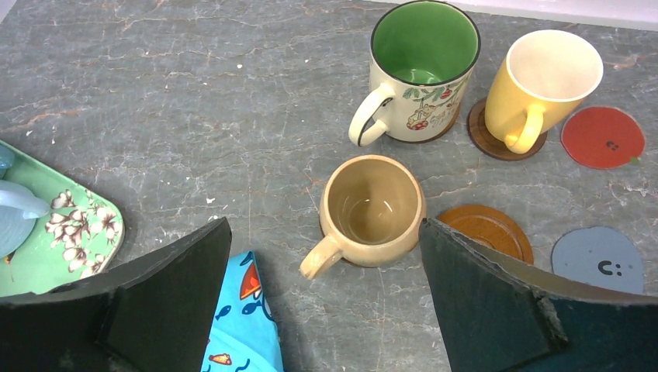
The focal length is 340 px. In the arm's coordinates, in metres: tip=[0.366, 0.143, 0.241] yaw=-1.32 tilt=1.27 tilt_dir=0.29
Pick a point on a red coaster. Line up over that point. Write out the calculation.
Red coaster: at (601, 132)
Going straight down, the gripper lands at: (350, 280)
Gap right in the image: about 0.295 m
Gap up in the image: about 0.163 m
Image right, in the arm's axes = (cos(yaw), sin(yaw)) = (cos(-1.32), sin(-1.32)) = (0.248, -0.969)
Image up, in the arm's axes = (-sin(yaw), cos(yaw)) = (0.969, 0.248)
Move = gap right * image right + gap up * image up = 0.295 * (0.248, -0.969) + 0.163 * (0.969, 0.248) = (0.231, -0.245) m
Target = tip + move = (0.366, 0.143) + (0.231, -0.245) = (0.597, -0.102) m
Length of the move = sqrt(0.231^2 + (-0.245)^2) = 0.337 m
Lined up before moving (within 0.02 m)? 0.337 >= 0.02, so no
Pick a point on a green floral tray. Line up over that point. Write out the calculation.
Green floral tray: at (67, 251)
Going straight down, the gripper lands at: (350, 280)
Gap right in the image: about -0.348 m
Gap up in the image: about 0.036 m
Image right, in the arm's axes = (cos(yaw), sin(yaw)) = (cos(-1.32), sin(-1.32)) = (0.248, -0.969)
Image up, in the arm's axes = (-sin(yaw), cos(yaw)) = (0.969, 0.248)
Move = gap right * image right + gap up * image up = -0.348 * (0.248, -0.969) + 0.036 * (0.969, 0.248) = (-0.051, 0.346) m
Target = tip + move = (0.366, 0.143) + (-0.051, 0.346) = (0.315, 0.489) m
Length of the move = sqrt((-0.051)^2 + 0.346^2) = 0.350 m
Lined up before moving (within 0.02 m)? 0.350 >= 0.02, so no
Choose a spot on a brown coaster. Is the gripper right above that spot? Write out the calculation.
Brown coaster: at (476, 220)
Going straight down, the gripper lands at: (350, 280)
Gap right in the image: about 0.137 m
Gap up in the image: about 0.060 m
Image right, in the arm's axes = (cos(yaw), sin(yaw)) = (cos(-1.32), sin(-1.32)) = (0.248, -0.969)
Image up, in the arm's axes = (-sin(yaw), cos(yaw)) = (0.969, 0.248)
Move = gap right * image right + gap up * image up = 0.137 * (0.248, -0.969) + 0.060 * (0.969, 0.248) = (0.092, -0.118) m
Target = tip + move = (0.366, 0.143) + (0.092, -0.118) = (0.458, 0.025) m
Length of the move = sqrt(0.092^2 + (-0.118)^2) = 0.150 m
Lined up (within 0.02 m)? 0.150 >= 0.02, so no
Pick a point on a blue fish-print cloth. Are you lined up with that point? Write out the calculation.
Blue fish-print cloth: at (243, 349)
Going straight down, the gripper lands at: (350, 280)
Gap right in the image: about -0.097 m
Gap up in the image: about -0.066 m
Image right, in the arm's axes = (cos(yaw), sin(yaw)) = (cos(-1.32), sin(-1.32)) = (0.248, -0.969)
Image up, in the arm's axes = (-sin(yaw), cos(yaw)) = (0.969, 0.248)
Move = gap right * image right + gap up * image up = -0.097 * (0.248, -0.969) + (-0.066) * (0.969, 0.248) = (-0.088, 0.078) m
Target = tip + move = (0.366, 0.143) + (-0.088, 0.078) = (0.278, 0.221) m
Length of the move = sqrt((-0.088)^2 + 0.078^2) = 0.118 m
Lined up (within 0.02 m)? 0.118 >= 0.02, so no
